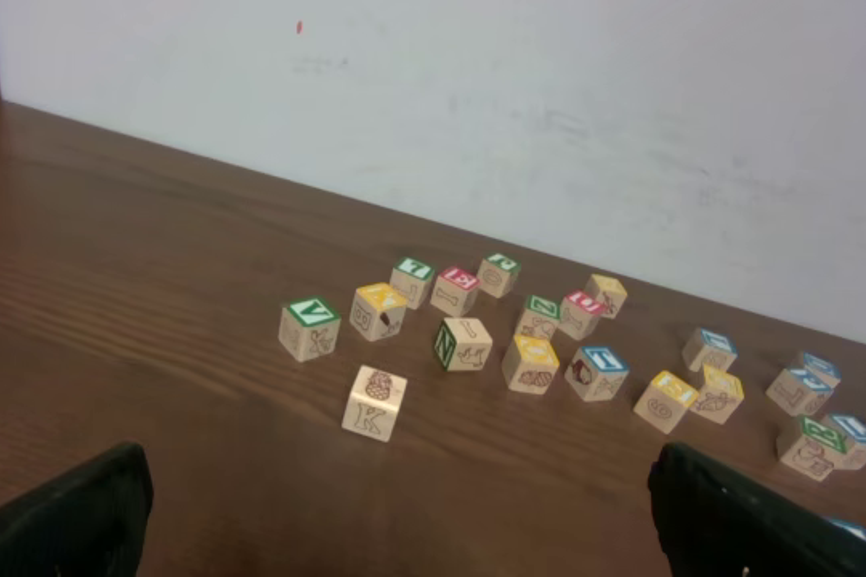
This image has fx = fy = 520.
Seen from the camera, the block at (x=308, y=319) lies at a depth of thirty-five centimetres.
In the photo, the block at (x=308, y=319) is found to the left of the gripper.
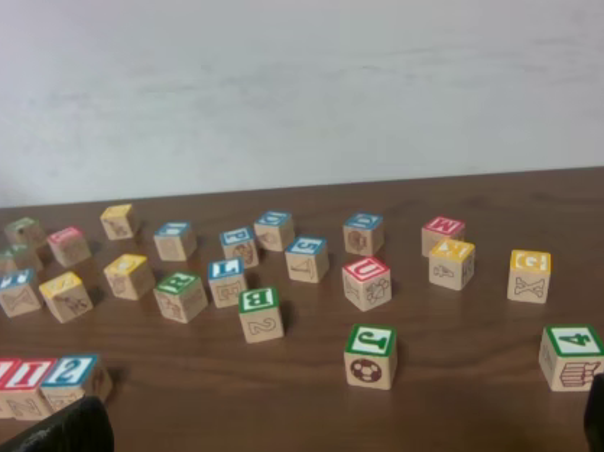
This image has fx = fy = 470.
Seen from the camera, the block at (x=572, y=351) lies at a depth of twenty-nine centimetres.
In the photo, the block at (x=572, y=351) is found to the right of the gripper.
